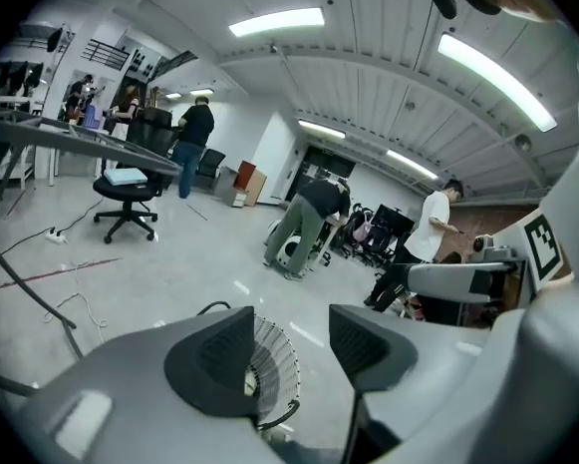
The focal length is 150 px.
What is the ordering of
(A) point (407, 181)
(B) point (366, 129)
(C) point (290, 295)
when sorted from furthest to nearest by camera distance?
1. (A) point (407, 181)
2. (B) point (366, 129)
3. (C) point (290, 295)

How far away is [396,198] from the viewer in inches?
158.21

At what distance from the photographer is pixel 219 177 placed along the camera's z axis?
3.10m

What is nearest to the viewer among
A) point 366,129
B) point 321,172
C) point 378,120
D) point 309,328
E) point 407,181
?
point 309,328

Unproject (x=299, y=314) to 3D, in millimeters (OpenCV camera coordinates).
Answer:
(80, 691, 1156)

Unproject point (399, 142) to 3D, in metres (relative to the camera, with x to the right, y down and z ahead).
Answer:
(2.417, -2.007, 2.584)

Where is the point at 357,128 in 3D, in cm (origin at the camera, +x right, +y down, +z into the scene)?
(159.3, -247.7, 296.7)

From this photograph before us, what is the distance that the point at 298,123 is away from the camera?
3.89 metres

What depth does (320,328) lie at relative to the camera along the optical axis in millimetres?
1085

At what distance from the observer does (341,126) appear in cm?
310.0

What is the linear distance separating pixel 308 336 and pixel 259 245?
1327 mm

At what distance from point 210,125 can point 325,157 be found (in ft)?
12.66

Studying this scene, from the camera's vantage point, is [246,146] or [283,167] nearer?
[246,146]

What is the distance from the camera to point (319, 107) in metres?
2.87

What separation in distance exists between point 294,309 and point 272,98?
167.25 inches

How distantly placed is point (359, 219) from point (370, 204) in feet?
5.94

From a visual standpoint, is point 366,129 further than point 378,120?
Yes

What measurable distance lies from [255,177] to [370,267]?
3565 millimetres

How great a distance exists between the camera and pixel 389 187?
406.2 cm

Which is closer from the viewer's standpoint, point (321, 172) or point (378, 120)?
point (378, 120)

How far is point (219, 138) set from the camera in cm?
353.3

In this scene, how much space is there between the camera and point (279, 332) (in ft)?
1.69

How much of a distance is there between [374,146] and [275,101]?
2686 mm
